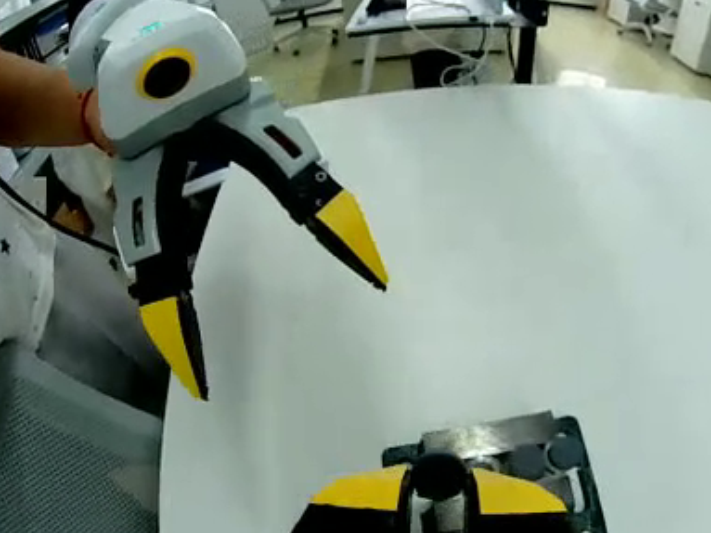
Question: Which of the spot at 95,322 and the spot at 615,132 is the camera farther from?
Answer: The spot at 615,132.

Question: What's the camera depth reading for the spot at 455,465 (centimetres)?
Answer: 11.5 centimetres.

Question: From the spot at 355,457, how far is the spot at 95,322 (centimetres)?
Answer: 26.4 centimetres.

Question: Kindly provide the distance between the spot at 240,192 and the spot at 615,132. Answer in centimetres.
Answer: 50.0 centimetres.

